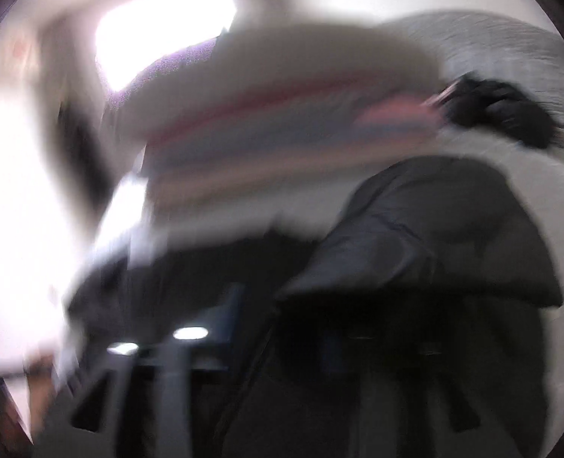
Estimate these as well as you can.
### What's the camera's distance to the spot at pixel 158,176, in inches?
It's 21.9 inches away.

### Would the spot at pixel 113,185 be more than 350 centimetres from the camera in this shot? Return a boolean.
False

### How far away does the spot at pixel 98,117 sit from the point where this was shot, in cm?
Roughly 147.4 centimetres.

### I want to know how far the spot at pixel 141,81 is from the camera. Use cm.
Its depth is about 36.8 centimetres.

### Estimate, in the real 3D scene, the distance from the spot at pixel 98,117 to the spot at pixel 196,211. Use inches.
Around 80.0 inches.

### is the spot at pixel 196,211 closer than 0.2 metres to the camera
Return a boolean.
False

